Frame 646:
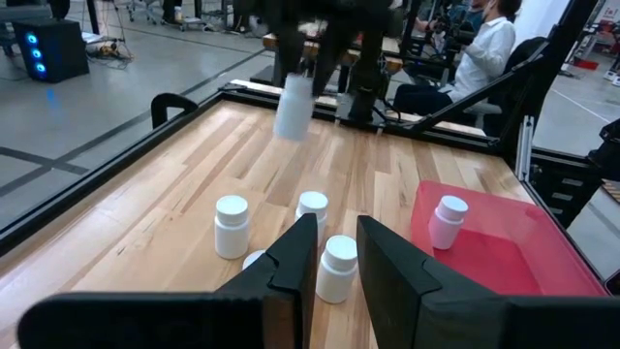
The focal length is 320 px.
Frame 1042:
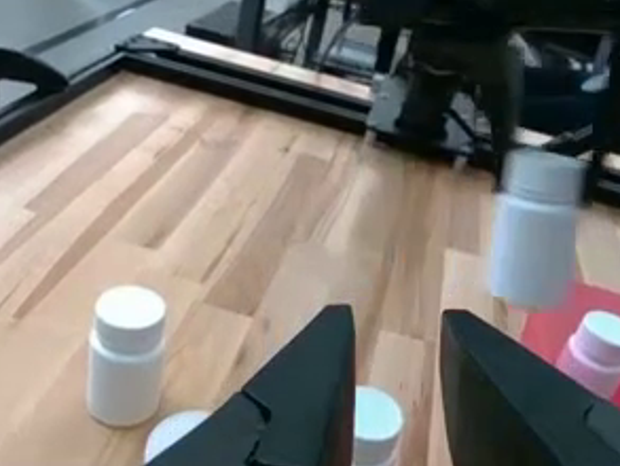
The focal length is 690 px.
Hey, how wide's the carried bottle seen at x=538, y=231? 0.038m.
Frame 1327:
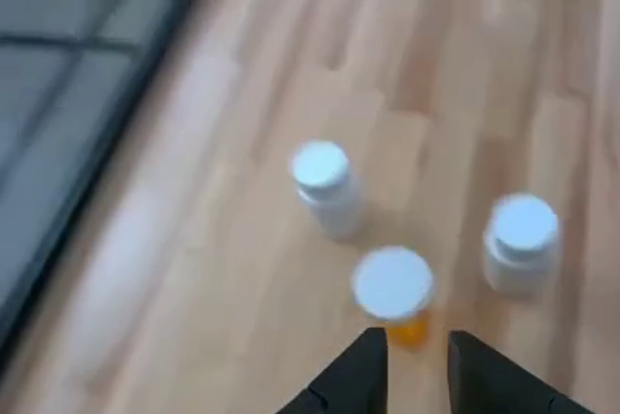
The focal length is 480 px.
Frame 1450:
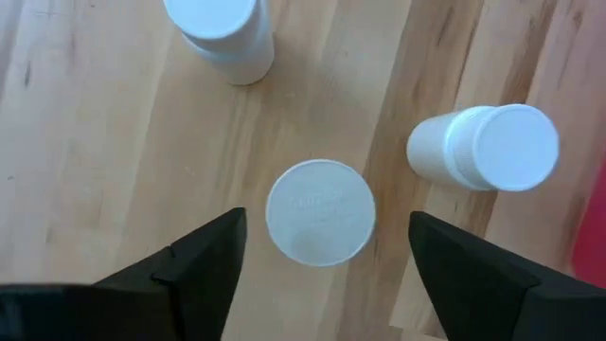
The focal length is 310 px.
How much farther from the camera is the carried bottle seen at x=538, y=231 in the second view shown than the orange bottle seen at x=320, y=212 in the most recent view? 0.190m.
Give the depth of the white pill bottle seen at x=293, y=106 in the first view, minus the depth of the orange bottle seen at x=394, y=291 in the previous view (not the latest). 0.077m.
